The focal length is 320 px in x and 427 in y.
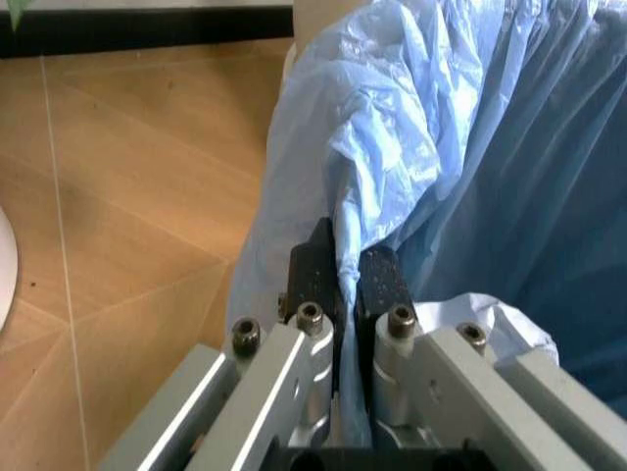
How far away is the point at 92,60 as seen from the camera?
0.617m

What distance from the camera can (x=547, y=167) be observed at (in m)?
0.201

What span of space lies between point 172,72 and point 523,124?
0.661 m

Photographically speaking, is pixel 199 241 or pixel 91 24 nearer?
pixel 199 241

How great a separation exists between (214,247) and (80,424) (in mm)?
227

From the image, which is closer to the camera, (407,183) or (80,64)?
(407,183)

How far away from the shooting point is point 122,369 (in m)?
0.381

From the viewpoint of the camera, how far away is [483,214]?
9.03 inches

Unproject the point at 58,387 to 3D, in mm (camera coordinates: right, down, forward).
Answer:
(-288, 128, 356)

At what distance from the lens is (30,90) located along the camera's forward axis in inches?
21.48

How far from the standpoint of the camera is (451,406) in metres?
0.070

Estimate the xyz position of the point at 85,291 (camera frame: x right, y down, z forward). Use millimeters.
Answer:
(-297, 54, 412)

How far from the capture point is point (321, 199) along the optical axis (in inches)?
5.01

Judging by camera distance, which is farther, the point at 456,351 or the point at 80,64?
the point at 80,64

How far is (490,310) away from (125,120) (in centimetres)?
60.8

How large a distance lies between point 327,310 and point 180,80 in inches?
26.49

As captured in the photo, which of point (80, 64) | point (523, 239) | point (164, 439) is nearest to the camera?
point (164, 439)

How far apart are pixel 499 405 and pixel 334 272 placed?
0.055 meters

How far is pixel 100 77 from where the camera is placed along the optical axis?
60.1 centimetres

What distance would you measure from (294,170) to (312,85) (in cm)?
2.7

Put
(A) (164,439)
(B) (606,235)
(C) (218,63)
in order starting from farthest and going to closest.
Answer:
1. (C) (218,63)
2. (B) (606,235)
3. (A) (164,439)

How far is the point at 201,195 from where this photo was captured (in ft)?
1.738

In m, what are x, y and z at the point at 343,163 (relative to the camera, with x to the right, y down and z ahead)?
(0.011, -0.019, 0.110)
